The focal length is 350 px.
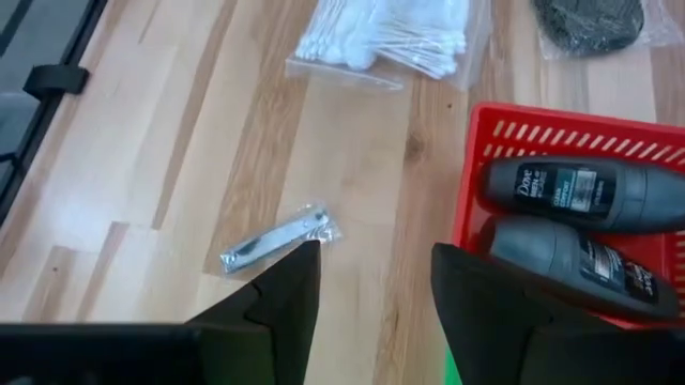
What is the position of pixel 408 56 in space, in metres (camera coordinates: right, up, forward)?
(0.051, 0.108, 0.271)

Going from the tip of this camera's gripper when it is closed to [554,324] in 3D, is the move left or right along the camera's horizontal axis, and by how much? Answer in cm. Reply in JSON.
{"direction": "right", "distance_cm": 2.5}

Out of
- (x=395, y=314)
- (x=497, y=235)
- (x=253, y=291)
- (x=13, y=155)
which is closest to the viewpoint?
(x=253, y=291)

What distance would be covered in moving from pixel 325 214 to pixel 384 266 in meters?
0.056

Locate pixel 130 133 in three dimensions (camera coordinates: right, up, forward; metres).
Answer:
(-0.186, 0.053, 0.299)

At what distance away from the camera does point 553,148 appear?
0.219 meters

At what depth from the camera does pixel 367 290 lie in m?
0.236

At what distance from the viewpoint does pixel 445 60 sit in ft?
0.885

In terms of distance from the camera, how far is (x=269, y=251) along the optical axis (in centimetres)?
24.4

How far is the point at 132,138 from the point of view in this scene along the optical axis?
0.976 feet

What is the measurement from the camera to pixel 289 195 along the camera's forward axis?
0.866ft

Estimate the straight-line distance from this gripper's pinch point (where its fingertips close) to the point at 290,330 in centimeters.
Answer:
4.5

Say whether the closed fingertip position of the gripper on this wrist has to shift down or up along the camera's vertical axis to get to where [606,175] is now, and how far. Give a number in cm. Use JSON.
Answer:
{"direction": "up", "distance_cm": 2.9}

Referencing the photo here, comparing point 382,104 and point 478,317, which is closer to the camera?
point 478,317

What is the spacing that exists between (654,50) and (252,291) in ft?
1.137

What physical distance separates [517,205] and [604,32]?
16.4 cm

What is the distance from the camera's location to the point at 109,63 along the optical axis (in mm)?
327

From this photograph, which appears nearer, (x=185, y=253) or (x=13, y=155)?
(x=185, y=253)

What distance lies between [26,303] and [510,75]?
0.413m

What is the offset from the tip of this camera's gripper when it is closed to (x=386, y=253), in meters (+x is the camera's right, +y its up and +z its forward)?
(0.019, -0.023, 0.132)

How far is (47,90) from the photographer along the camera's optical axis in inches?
12.60

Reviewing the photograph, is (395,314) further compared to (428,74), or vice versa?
(428,74)

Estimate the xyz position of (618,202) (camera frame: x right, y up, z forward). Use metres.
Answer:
(0.154, -0.005, 0.193)

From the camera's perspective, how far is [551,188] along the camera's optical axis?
209mm

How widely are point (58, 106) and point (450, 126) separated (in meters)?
0.351

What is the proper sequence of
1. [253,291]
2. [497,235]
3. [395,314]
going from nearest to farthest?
1. [253,291]
2. [497,235]
3. [395,314]

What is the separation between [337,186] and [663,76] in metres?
0.256
